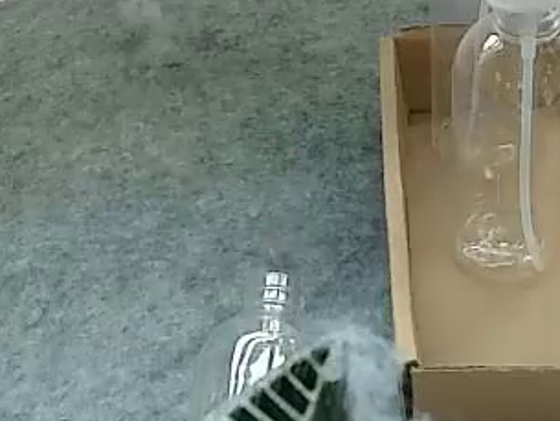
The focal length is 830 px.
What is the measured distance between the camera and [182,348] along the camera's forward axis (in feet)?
0.959

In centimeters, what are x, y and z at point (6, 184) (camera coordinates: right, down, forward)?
(-11.0, -1.0, 35.9)

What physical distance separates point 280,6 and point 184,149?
0.104 meters

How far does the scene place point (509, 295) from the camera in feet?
0.928

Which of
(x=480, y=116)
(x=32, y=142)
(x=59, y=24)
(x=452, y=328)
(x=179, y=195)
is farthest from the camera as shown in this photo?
(x=59, y=24)

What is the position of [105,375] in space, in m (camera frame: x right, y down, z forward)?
(-0.058, 0.056, 0.290)

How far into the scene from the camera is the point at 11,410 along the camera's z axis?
0.941 ft

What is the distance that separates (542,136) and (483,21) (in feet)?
0.132

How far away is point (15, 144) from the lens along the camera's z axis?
0.375 meters

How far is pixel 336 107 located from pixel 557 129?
13.3 centimetres

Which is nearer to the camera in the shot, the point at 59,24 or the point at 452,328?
the point at 452,328

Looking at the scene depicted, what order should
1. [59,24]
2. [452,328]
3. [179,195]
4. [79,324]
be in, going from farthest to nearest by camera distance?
[59,24] > [179,195] > [79,324] > [452,328]

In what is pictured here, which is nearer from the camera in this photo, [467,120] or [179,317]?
[467,120]

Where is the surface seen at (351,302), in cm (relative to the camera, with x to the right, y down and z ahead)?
(2.5, 3.3, 29.4)

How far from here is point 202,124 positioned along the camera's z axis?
368mm

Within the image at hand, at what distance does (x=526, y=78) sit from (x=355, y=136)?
124 millimetres

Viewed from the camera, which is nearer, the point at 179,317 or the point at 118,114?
the point at 179,317

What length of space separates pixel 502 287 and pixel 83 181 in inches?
6.94

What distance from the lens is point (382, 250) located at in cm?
30.7

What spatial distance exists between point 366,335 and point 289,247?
50 millimetres

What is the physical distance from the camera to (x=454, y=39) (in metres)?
0.291

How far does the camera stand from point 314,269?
0.306 metres

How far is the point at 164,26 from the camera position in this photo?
0.419 m
